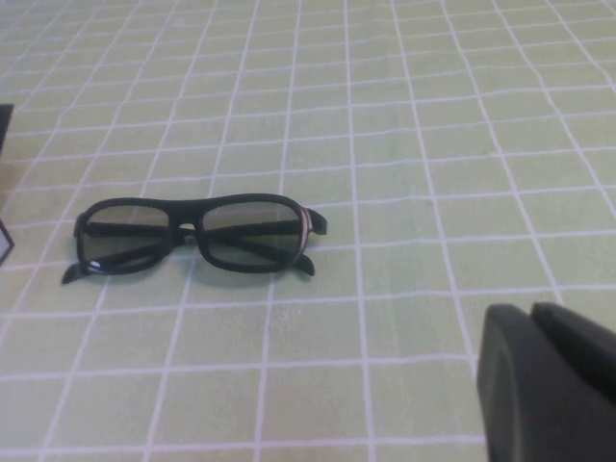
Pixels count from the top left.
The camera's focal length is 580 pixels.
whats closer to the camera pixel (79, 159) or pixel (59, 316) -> Pretty sure it's pixel (59, 316).
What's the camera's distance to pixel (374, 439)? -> Roughly 258 millimetres from the viewpoint.
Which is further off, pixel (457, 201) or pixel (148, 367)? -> Pixel (457, 201) is further away.
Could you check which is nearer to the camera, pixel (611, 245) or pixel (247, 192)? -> The closer one is pixel (611, 245).
